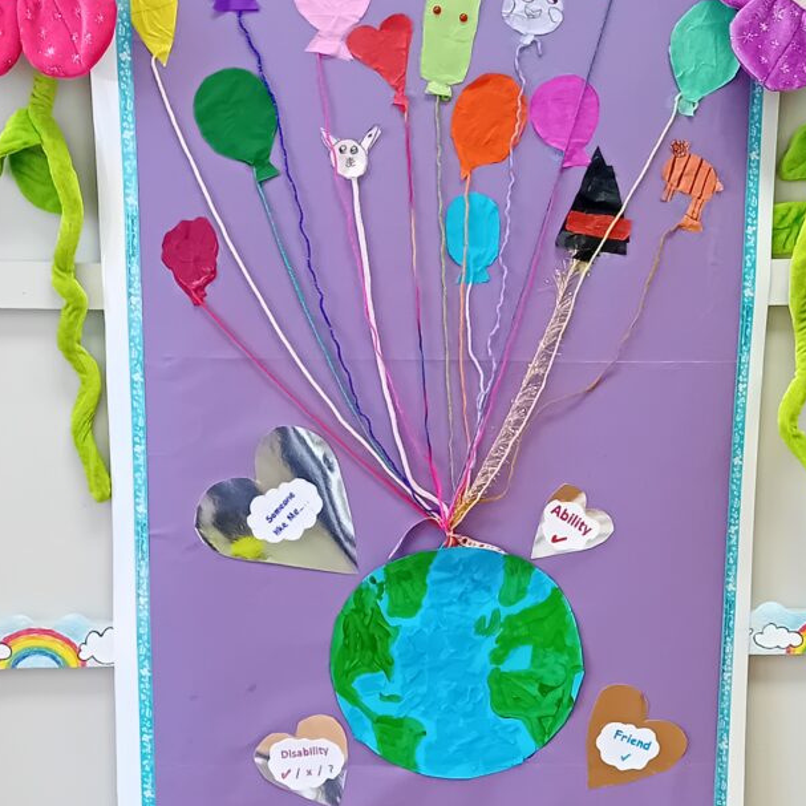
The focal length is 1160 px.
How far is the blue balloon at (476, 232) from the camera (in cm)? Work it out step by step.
Opposite edges: (472, 191), (472, 284)
Real size ≈ 8.9 cm
Size in pixels = 284 − 191 = 93 px
Depth = focal length × real size / size in pixels = 1160 × 8.9 / 93 = 111.0 cm
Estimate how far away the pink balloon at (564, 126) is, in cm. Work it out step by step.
Opposite edges: (564, 75), (564, 167)
Real size ≈ 8.7 cm
Size in pixels = 167 − 75 = 92 px
Depth = focal length × real size / size in pixels = 1160 × 8.7 / 92 = 109.7 cm
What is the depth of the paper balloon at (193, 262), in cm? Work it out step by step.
Opposite edges: (197, 217), (197, 306)
Real size ≈ 8.5 cm
Size in pixels = 306 − 217 = 89 px
Depth = focal length × real size / size in pixels = 1160 × 8.5 / 89 = 110.8 cm
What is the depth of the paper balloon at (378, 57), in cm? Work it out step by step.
Opposite edges: (406, 15), (400, 111)
Real size ≈ 9.0 cm
Size in pixels = √((406 − 400)² + (111 − 15)²) = 96 px
Depth = focal length × real size / size in pixels = 1160 × 9.0 / 96 = 108.8 cm
